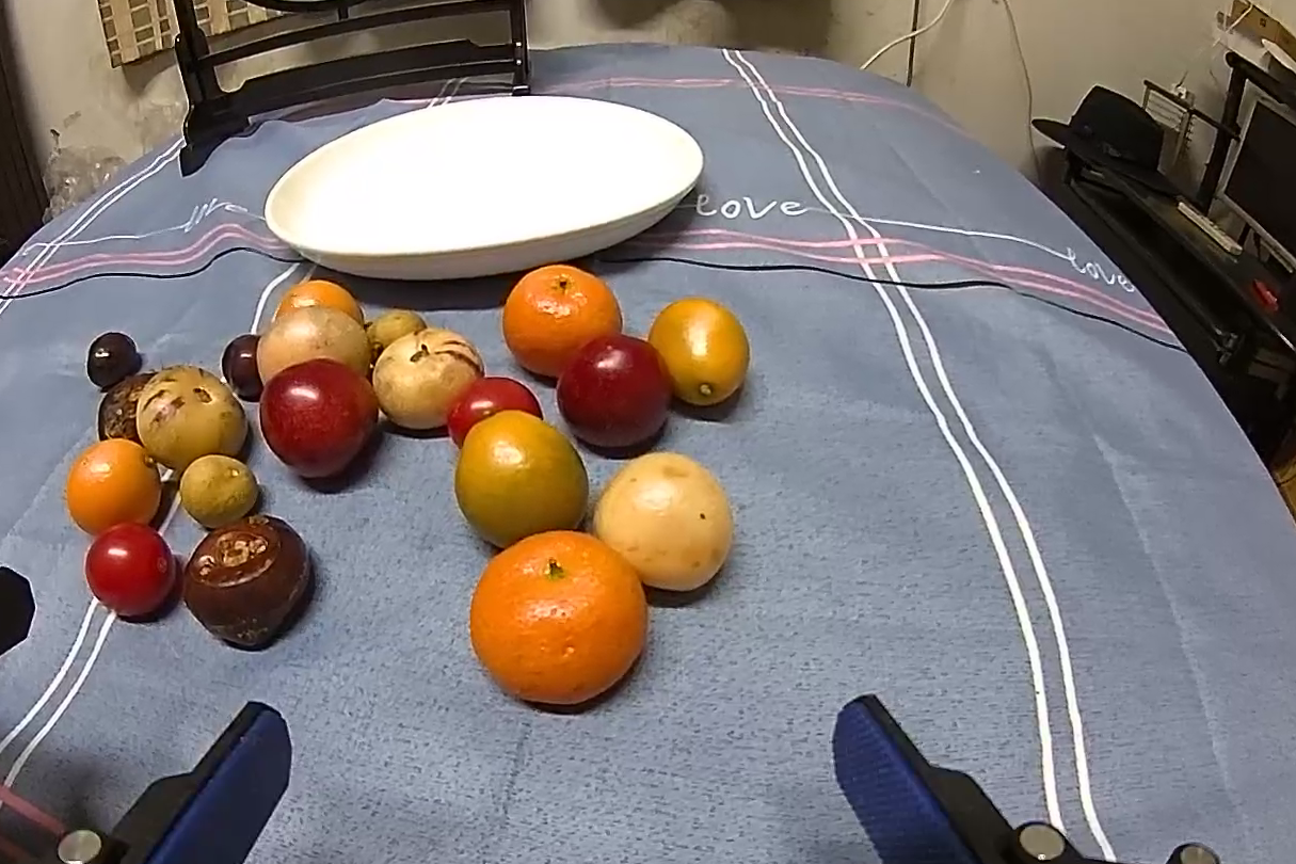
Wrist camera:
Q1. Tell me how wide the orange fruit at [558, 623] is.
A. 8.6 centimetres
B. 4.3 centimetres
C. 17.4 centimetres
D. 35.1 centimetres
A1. B. 4.3 centimetres

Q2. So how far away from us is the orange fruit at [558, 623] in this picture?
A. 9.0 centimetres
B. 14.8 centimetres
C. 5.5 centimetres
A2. B. 14.8 centimetres

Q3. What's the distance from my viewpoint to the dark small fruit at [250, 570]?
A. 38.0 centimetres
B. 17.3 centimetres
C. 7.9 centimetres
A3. B. 17.3 centimetres

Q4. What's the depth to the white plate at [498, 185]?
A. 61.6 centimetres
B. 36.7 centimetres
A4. B. 36.7 centimetres

